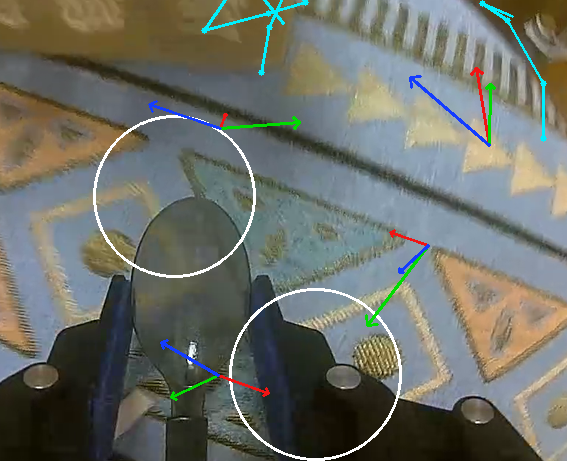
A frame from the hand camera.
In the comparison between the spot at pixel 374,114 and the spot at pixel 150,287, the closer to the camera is the spot at pixel 150,287.
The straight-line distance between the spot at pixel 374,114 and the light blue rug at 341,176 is 3 cm.
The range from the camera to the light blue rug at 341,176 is 17 cm.
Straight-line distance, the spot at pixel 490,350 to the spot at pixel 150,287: 14 cm.
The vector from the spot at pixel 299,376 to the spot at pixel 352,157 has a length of 11 cm.
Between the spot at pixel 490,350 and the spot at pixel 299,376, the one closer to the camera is the spot at pixel 299,376.
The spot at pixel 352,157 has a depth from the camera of 17 cm.
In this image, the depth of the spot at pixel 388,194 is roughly 17 cm.
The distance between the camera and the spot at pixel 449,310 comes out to 17 cm.
